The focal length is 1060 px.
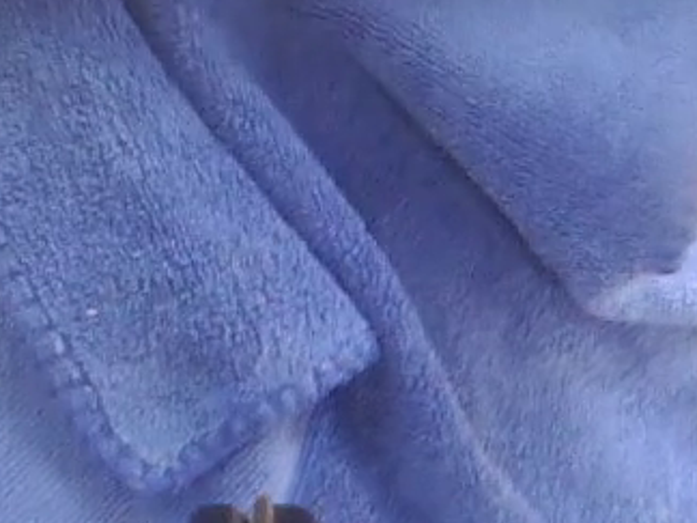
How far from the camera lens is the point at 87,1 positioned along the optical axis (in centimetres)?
18.4

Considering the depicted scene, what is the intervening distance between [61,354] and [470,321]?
3.45 inches

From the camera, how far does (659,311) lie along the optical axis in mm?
230

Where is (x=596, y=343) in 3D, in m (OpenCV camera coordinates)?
(0.052, 0.018, 0.232)

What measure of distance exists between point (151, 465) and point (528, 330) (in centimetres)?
9.1

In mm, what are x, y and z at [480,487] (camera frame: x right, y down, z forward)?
(25, 43, 202)

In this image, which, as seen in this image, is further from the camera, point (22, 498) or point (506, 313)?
point (506, 313)

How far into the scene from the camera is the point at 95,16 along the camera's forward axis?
7.24 inches

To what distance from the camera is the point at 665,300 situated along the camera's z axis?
0.754 ft

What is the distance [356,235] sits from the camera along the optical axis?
0.646ft

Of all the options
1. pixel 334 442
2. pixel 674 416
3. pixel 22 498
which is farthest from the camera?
pixel 674 416

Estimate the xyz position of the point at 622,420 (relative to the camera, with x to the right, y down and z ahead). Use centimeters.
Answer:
(5.7, 3.4, 23.0)

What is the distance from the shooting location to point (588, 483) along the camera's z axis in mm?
221

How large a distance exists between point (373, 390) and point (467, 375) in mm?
26

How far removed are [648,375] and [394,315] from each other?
6.9cm

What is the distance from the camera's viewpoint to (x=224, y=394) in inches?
6.93

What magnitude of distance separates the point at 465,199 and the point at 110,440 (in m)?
0.093

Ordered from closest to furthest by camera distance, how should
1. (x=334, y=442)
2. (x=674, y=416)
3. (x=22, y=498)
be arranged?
(x=22, y=498), (x=334, y=442), (x=674, y=416)

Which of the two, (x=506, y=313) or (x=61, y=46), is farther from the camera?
(x=506, y=313)

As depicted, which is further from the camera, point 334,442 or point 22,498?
point 334,442

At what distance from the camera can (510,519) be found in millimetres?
203

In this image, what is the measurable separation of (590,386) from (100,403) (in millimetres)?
109

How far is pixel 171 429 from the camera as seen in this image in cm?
17.3
